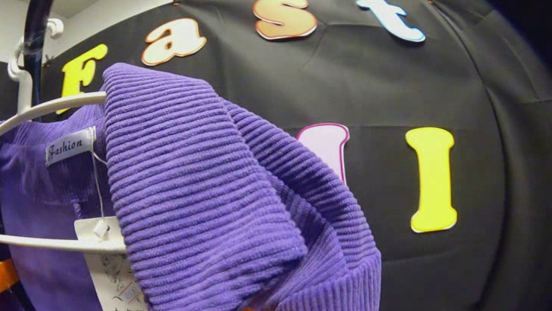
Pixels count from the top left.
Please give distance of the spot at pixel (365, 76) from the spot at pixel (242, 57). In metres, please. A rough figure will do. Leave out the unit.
0.32
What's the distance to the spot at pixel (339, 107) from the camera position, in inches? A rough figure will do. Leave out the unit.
22
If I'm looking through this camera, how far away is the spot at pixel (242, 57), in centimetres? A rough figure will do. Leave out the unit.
62
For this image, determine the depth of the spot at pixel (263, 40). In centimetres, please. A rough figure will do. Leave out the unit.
63
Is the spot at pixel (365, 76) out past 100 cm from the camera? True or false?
False
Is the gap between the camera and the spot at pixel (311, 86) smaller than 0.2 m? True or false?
False
